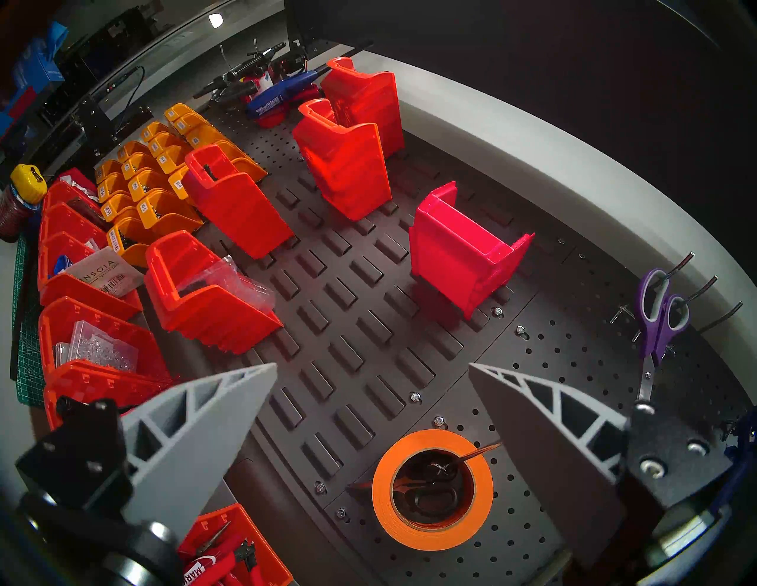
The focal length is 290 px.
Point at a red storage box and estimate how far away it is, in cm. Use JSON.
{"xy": [211, 316], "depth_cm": 29.3}
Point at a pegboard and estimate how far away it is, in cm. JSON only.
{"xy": [369, 336], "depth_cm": 37.8}
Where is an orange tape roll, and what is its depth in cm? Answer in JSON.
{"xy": [440, 536], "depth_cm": 23.2}
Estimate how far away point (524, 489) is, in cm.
27.7
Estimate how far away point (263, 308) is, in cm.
36.8
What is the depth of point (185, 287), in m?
0.28
